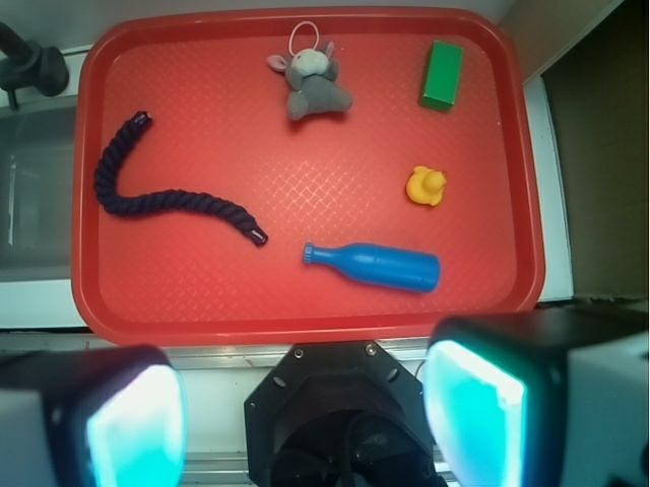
depth to the surface at 38,210 - 0.295 meters
the surface at 289,249 distance from viewpoint - 0.289 meters
the surface at 232,55 z distance from camera - 0.301 meters
estimated depth of the surface at 54,119 - 0.300 meters
